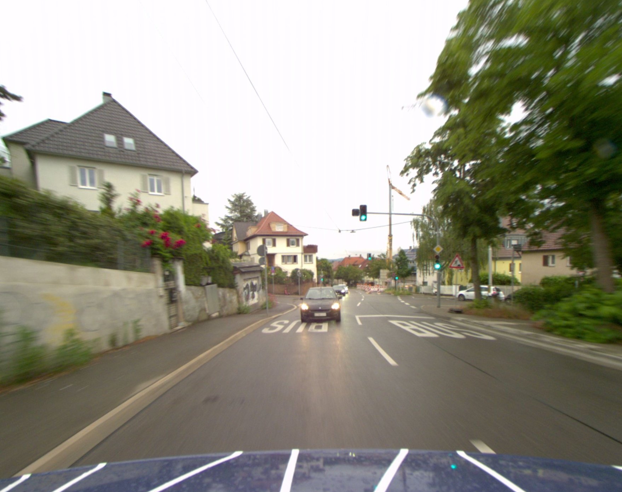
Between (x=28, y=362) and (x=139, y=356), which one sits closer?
(x=28, y=362)

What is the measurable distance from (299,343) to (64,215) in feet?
20.2

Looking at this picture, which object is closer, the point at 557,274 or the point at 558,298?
the point at 558,298

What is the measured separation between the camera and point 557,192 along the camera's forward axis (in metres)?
9.22

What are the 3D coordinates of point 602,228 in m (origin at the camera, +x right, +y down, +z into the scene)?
(7.61, -0.39, 8.96)

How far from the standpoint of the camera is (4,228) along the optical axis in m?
5.00

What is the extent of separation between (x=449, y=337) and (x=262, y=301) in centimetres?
1454

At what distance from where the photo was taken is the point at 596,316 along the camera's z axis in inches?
320

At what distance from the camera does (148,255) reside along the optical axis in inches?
418

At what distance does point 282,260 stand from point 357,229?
84.1 feet

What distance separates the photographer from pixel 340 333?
10.3 metres

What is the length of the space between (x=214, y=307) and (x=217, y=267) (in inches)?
79.3

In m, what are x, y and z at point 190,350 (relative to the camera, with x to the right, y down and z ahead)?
(-2.99, 2.56, 7.52)

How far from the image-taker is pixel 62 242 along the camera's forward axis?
609cm

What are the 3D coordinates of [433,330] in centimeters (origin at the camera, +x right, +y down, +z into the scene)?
(412, 288, 1085)

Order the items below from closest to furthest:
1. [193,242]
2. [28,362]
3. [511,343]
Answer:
[28,362]
[511,343]
[193,242]

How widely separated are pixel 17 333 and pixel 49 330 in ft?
2.10

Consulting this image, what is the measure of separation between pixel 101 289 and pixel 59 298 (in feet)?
3.96

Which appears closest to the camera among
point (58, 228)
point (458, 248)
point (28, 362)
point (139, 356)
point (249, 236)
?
point (28, 362)

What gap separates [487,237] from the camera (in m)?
16.1

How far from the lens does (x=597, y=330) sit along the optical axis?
7.83m

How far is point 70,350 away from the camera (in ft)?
18.3

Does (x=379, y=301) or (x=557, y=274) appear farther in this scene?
(x=557, y=274)
